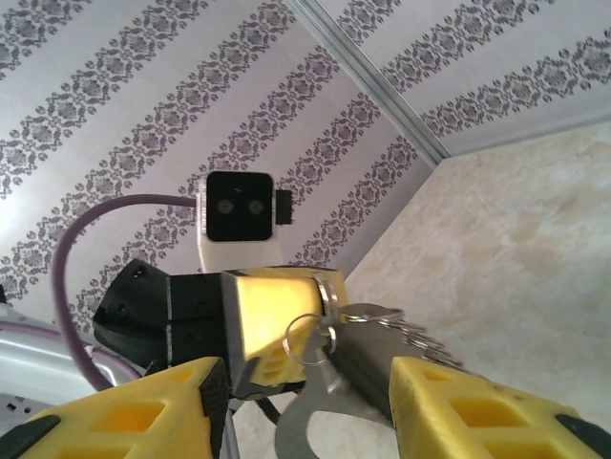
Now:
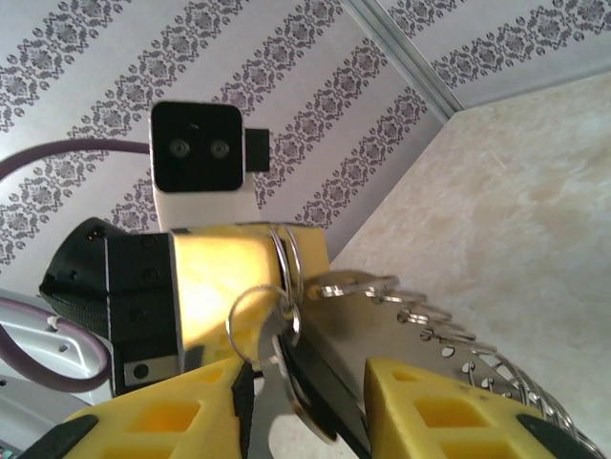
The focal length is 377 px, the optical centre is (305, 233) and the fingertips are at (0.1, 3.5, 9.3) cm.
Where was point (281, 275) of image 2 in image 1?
[322, 306]
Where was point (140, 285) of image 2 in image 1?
[194, 315]
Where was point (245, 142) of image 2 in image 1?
[276, 201]
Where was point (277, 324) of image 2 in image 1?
[318, 340]
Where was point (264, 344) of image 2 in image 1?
[309, 354]
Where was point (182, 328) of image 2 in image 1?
[245, 345]
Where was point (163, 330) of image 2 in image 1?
[212, 351]
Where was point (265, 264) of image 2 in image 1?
[309, 298]
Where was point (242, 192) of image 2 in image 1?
[270, 241]
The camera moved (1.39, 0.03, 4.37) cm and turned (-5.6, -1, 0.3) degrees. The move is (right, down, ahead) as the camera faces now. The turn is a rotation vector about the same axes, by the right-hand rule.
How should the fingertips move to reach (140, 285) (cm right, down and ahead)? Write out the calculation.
Match in image 1: (194, 315)
Lens distortion: small
Corrected for the turn = (194, 315) rotated by (5.6, 1, -0.3) degrees = (203, 277)
Disparity in x = 203 - 140 = 63 px
Pixels from centre = 203 - 305 = -102 px
Depth = (focal length * move right - pixels from centre * move ahead) / disparity = (377 * 1.39 - (-102) * 4.37) / 63 = (524.03 - (-445.74)) / 63 = 969.77 / 63 = 15.4 cm
Right of the camera = (x - centre x) * depth / focal length = (140 - 305) * 15.4 / 377 = -6.7 cm
Down from the camera = (y - centre y) * depth / focal length = (285 - 233) * 15.4 / 377 = 2.1 cm
From the fingertips = (right, down, depth) - fingertips = (-6.7, 2.1, 15.4) - (0.1, 3.5, 9.3) = (-6.8, -1.4, 6.1) cm
Would the fingertips close on that exact spot? no
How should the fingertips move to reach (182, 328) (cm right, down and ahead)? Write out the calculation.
Match in image 1: (245, 345)
Lens distortion: small
Corrected for the turn = (245, 345) rotated by (5.6, 1, -0.3) degrees = (254, 306)
Disparity in x = 254 - 182 = 72 px
Pixels from centre = 254 - 305 = -51 px
Depth = (focal length * move right - pixels from centre * move ahead) / disparity = (377 * 1.39 - (-51) * 4.37) / 72 = (524.03 - (-222.87)) / 72 = 746.9 / 72 = 10.4 cm
Right of the camera = (x - centre x) * depth / focal length = (182 - 305) * 10.4 / 377 = -3.4 cm
Down from the camera = (y - centre y) * depth / focal length = (328 - 233) * 10.4 / 377 = 2.6 cm
From the fingertips = (right, down, depth) - fingertips = (-3.4, 2.6, 10.4) - (0.1, 3.5, 9.3) = (-3.5, -0.9, 1.1) cm
Would the fingertips close on that exact spot? maybe
